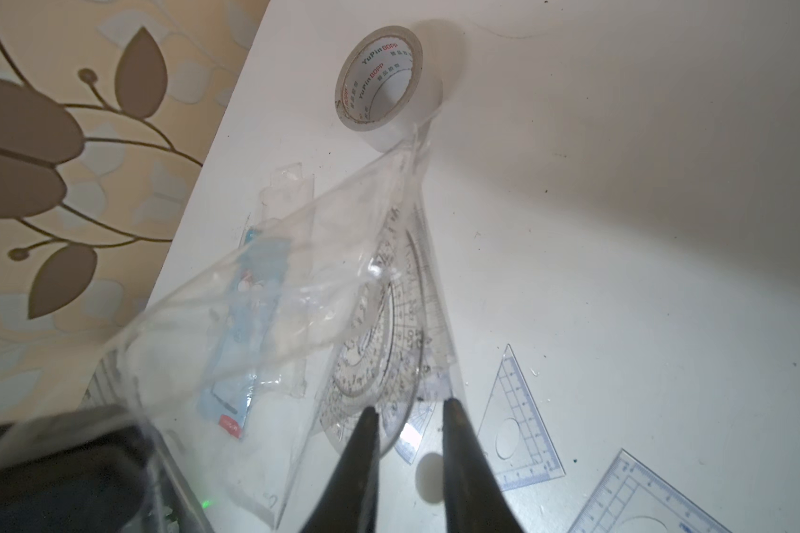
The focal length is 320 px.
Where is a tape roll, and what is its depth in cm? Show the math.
Position in the image: (388, 84)
Edges: (352, 51), (421, 122)
Apparent size = √((421 − 352)² + (122 − 51)²) = 99 px
Physical size ≈ 10.0 cm
Distance = focal length × physical size / apparent size = 320 × 10.0 / 99 = 32.3 cm
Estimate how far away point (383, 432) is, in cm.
27.6
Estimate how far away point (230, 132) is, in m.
0.47
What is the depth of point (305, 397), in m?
0.31
